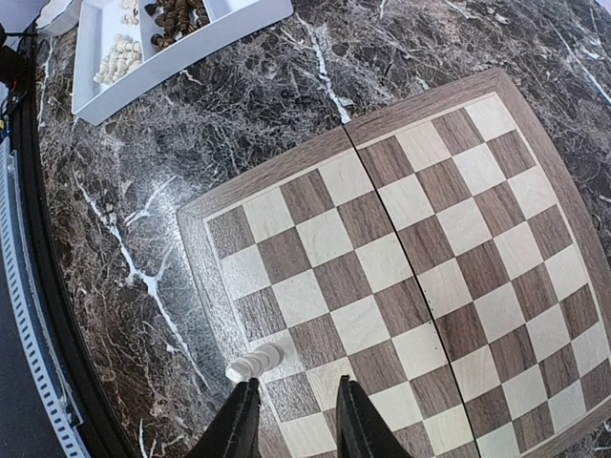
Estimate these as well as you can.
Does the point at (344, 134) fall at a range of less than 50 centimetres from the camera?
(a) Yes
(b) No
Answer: a
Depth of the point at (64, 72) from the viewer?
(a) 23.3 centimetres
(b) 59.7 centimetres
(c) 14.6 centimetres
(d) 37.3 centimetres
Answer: d
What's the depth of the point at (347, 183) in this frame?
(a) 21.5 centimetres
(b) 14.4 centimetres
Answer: a
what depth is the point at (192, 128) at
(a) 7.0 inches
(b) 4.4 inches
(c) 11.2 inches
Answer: c
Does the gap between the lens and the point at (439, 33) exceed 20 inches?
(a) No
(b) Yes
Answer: a
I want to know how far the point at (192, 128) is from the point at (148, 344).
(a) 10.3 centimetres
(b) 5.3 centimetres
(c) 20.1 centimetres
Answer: c
